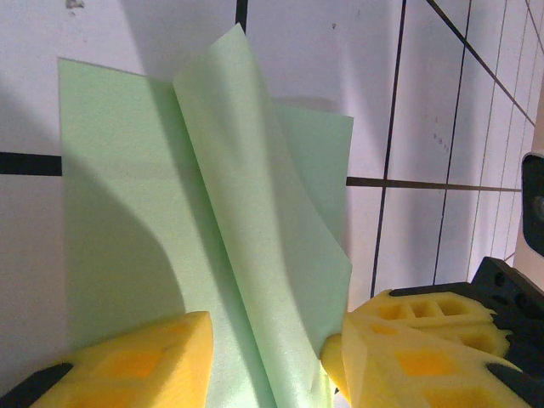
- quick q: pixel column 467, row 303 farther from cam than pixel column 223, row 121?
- yep
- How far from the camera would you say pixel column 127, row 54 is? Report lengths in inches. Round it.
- 3 inches
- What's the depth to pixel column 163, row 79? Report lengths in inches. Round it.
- 3 inches
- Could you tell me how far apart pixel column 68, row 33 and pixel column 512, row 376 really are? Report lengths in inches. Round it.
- 4 inches
